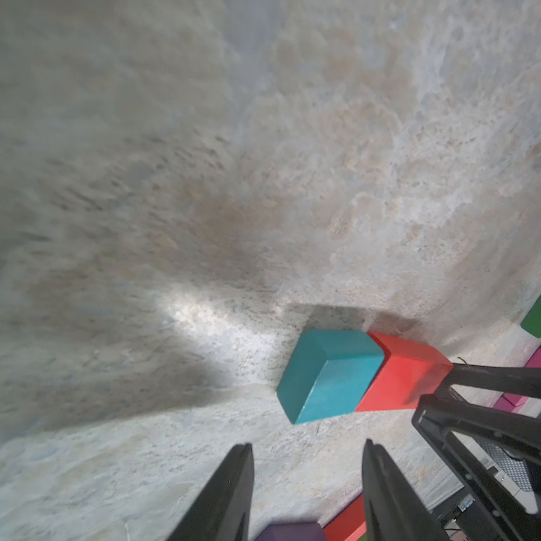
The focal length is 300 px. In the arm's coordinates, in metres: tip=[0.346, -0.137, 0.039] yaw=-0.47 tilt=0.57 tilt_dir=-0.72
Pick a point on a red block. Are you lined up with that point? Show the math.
Red block: pixel (413, 370)
Going straight down, the gripper lands at: (288, 418)
Error right in the image ≈ 0.058 m
Error up in the image ≈ -0.008 m, after correcting for the viewing angle (in raw pixels, the point is above the landing spot)
Image right, in the arm's axes = (cos(yaw), sin(yaw)) = (cos(-0.47), sin(-0.47)) = (0.892, -0.453)
Image up, in the arm's axes = (-sin(yaw), cos(yaw)) = (0.453, 0.892)
Move = error right × image right + error up × image up = 0.058 × (0.892, -0.453) + (-0.008) × (0.453, 0.892) = (0.048, -0.033) m
New position = tip + move = (0.346, -0.137) + (0.048, -0.033) = (0.394, -0.170) m
Length of the move = √(0.048² + (-0.033)²) = 0.058 m
Lined up (within 0.02 m)? 0.058 ≥ 0.02, so no
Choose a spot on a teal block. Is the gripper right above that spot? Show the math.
Teal block: pixel (335, 361)
Going straight down, the gripper lands at: (288, 418)
Error right in the image ≈ 0.016 m
Error up in the image ≈ 0.021 m
Image right, in the arm's axes = (cos(yaw), sin(yaw)) = (cos(-0.47), sin(-0.47)) = (0.892, -0.453)
Image up, in the arm's axes = (-sin(yaw), cos(yaw)) = (0.453, 0.892)
Move = error right × image right + error up × image up = 0.016 × (0.892, -0.453) + 0.021 × (0.453, 0.892) = (0.024, 0.011) m
New position = tip + move = (0.346, -0.137) + (0.024, 0.011) = (0.370, -0.126) m
Length of the move = √(0.024² + 0.011²) = 0.026 m
Lined up (within 0.02 m)? 0.026 ≥ 0.02, so no
